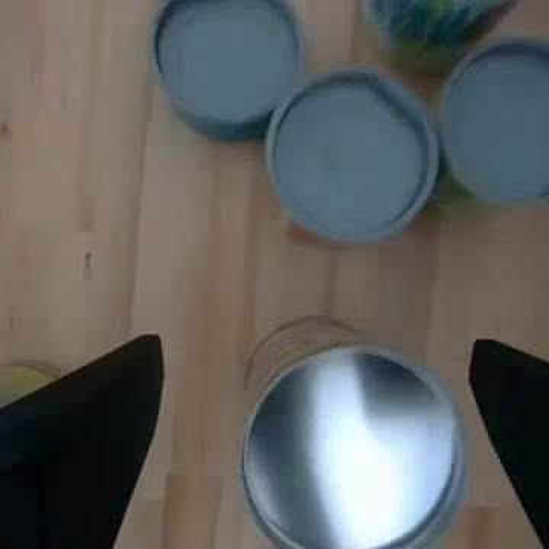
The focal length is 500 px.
<question>Please report the distance between the lens and the pale can near (353,444). Reply in plain English.</question>
<answer>Roughly 13.6 centimetres from the viewpoint.</answer>
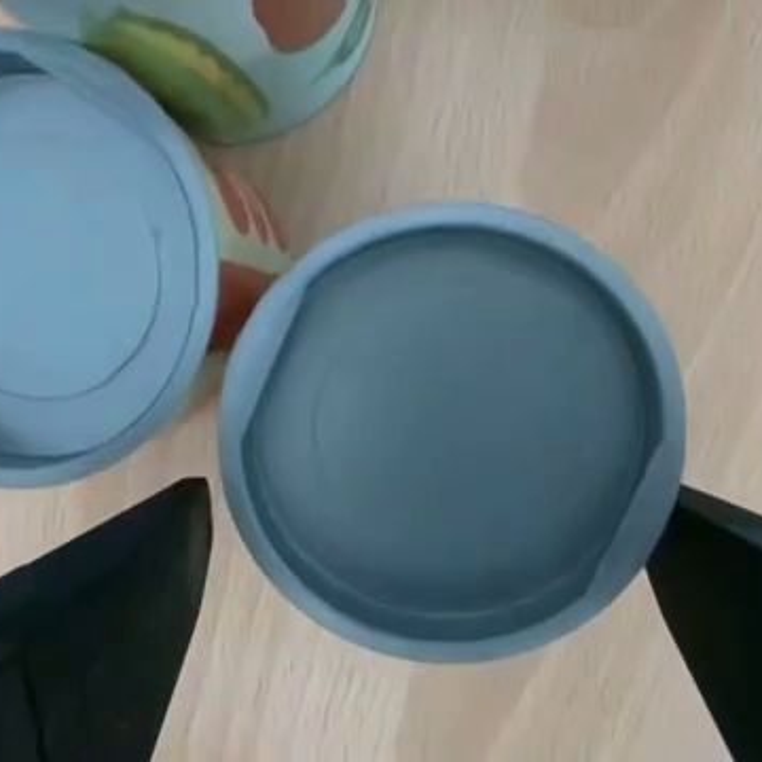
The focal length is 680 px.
<question>Please report the distance between the lens and the neighbour near (11,250). Reply in plain English.</question>
<answer>Roughly 10.4 centimetres from the viewpoint.</answer>
